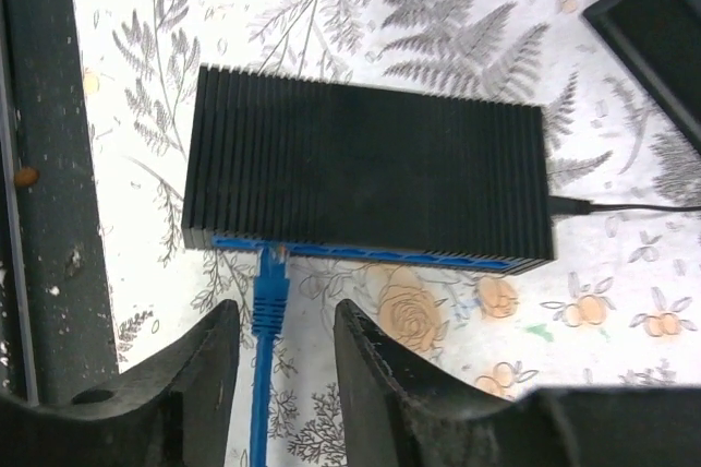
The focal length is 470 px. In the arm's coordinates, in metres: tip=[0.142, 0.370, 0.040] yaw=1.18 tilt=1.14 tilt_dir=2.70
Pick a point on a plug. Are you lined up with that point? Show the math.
Plug: at (269, 295)
Spot straight below the gripper: (279, 318)
Offset right in the image ~ -0.003 m
Offset up in the image ~ 0.008 m
Image right, in the arm's axes = (cos(yaw), sin(yaw)) = (cos(1.18), sin(1.18)) = (0.381, 0.925)
Image up, in the arm's axes = (-sin(yaw), cos(yaw)) = (-0.925, 0.381)
Move = offset right * image right + offset up * image up = -0.003 * (0.381, 0.925) + 0.008 * (-0.925, 0.381) = (-0.009, 0.000) m
Target = tip + move = (0.142, 0.370) + (-0.009, 0.000) = (0.133, 0.370) m
Distance to move = sqrt((-0.009)**2 + 0.000**2) = 0.009 m
Lined up (within 0.02 m)? 0.009 < 0.02, so yes
